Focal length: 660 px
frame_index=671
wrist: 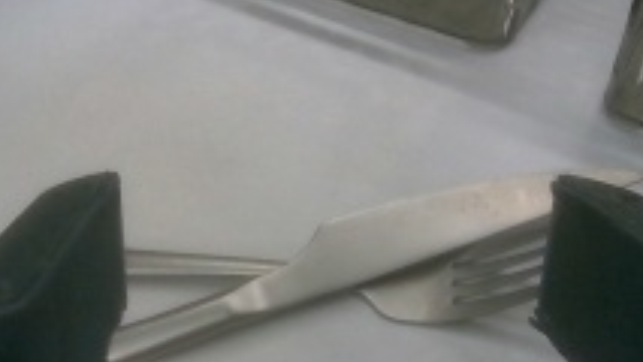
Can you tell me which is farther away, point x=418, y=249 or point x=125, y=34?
Point x=125, y=34

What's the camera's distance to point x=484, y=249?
About 199 millimeters

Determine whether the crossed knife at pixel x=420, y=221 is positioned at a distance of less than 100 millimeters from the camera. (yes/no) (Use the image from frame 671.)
No

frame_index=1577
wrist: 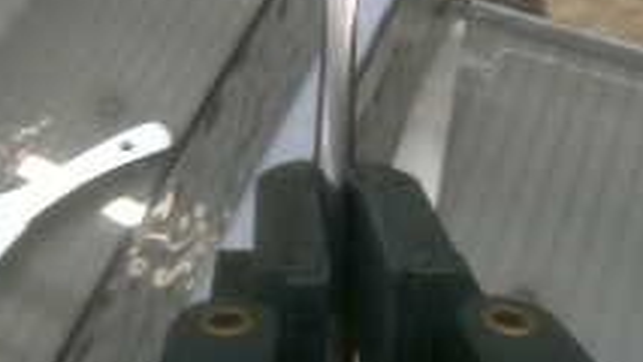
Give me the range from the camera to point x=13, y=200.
About 259 millimeters

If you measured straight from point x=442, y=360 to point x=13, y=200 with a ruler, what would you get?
About 233 millimeters

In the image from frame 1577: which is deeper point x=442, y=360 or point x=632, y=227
Point x=632, y=227

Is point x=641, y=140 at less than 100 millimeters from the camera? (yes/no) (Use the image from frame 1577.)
No

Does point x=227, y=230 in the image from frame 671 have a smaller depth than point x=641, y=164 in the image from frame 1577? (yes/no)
Yes

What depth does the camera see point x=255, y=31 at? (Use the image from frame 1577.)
About 216 millimeters

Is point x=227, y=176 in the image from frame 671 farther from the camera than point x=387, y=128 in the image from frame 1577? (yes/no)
No

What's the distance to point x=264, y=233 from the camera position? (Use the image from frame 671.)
About 213 millimeters

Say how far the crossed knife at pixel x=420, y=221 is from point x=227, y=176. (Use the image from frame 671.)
About 69 millimeters

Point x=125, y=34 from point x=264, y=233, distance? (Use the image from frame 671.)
About 130 millimeters

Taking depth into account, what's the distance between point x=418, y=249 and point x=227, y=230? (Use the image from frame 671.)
About 61 millimeters

